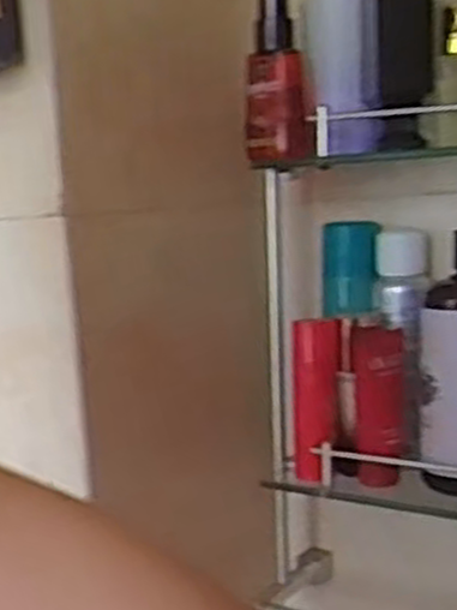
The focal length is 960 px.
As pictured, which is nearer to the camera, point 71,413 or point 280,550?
point 71,413

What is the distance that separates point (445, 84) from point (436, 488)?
10.83 inches

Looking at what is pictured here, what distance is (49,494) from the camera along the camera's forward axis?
28.1cm

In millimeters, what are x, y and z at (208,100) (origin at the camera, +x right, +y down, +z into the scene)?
(-15, -145, 717)

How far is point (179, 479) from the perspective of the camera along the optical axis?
749mm

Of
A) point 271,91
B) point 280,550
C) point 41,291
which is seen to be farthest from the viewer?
point 280,550

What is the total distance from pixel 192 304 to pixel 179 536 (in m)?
0.18

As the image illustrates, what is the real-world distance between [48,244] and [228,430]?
0.720ft

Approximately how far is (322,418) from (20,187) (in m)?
0.28

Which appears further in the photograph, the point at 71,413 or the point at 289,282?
the point at 289,282

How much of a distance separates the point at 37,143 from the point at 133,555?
0.42 metres

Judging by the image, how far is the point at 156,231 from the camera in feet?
2.36

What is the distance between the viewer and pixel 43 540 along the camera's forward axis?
0.26 m

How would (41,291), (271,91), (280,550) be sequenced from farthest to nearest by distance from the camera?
(280,550) → (271,91) → (41,291)

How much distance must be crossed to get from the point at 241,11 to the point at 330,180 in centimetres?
16.1

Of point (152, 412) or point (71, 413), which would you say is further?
point (152, 412)

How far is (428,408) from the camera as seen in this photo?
69.1 centimetres

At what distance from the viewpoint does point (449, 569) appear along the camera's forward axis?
0.76 meters

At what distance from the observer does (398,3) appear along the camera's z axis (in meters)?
0.67

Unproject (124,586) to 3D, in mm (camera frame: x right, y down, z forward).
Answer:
(-28, 77, 256)

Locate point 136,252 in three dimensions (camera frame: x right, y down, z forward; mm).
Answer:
(-68, -38, 719)

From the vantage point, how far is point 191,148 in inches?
28.32

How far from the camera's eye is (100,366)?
2.392 ft
